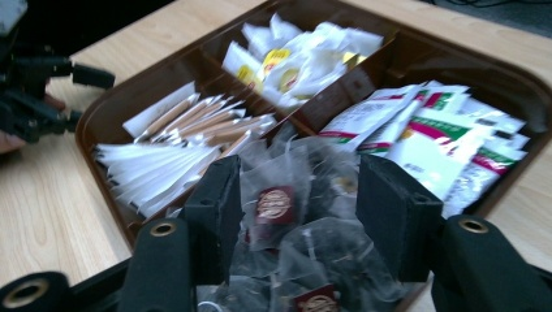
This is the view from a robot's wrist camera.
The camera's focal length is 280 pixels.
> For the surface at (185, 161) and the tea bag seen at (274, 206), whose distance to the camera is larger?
The surface at (185, 161)
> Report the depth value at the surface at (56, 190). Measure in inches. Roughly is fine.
About 10 inches
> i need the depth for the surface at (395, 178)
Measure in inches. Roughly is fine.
About 3 inches
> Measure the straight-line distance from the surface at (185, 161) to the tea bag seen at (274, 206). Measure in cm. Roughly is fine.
About 7 centimetres
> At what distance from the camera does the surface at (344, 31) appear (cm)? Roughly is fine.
About 25 centimetres
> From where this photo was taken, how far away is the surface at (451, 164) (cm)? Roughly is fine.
About 17 centimetres
